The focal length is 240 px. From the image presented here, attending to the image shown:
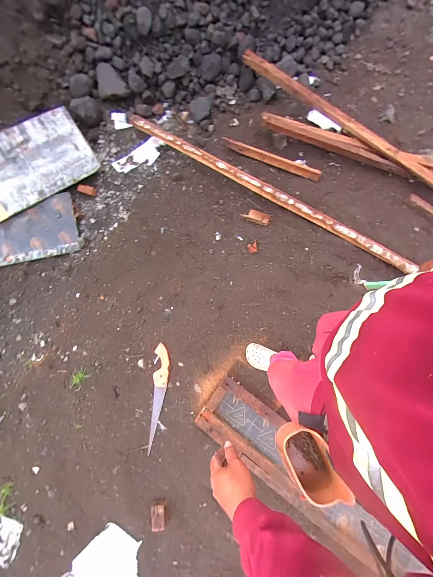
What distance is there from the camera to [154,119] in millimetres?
1531

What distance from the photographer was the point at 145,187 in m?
1.498

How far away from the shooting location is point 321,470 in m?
0.478

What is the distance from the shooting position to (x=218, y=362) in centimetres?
122.8

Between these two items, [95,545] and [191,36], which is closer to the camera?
[95,545]

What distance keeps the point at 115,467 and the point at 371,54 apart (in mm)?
2563

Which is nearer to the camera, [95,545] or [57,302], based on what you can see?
[95,545]

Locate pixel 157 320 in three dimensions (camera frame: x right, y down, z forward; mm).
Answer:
(-313, 171, 1290)

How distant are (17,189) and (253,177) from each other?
1.274 meters

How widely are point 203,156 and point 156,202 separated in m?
0.379

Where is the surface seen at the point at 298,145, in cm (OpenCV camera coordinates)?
(49.3, -86.1, 147.8)

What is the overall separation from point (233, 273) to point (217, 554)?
4.022 ft

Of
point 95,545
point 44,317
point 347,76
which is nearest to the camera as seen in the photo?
point 95,545

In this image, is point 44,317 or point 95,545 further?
point 44,317

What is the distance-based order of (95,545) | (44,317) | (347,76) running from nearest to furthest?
(95,545)
(44,317)
(347,76)

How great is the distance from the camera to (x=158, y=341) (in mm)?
1263

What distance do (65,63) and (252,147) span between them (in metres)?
1.150

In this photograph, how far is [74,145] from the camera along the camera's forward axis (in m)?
1.378

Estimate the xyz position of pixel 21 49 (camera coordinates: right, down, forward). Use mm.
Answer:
(-1011, -1242, 1271)

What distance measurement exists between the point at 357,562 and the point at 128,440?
40.46 inches

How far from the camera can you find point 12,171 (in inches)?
51.02

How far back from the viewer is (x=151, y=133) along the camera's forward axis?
56.92 inches

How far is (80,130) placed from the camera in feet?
4.631
